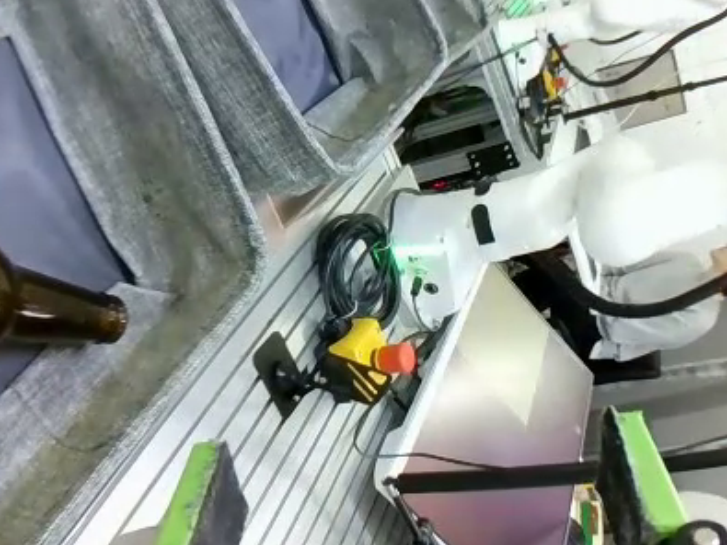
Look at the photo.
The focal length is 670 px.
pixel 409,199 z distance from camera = 0.991 metres.
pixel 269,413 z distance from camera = 0.701 metres.
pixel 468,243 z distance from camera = 0.938 metres.
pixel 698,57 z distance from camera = 2.758 metres.
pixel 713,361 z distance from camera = 3.159 metres.
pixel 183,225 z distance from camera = 0.394 metres.
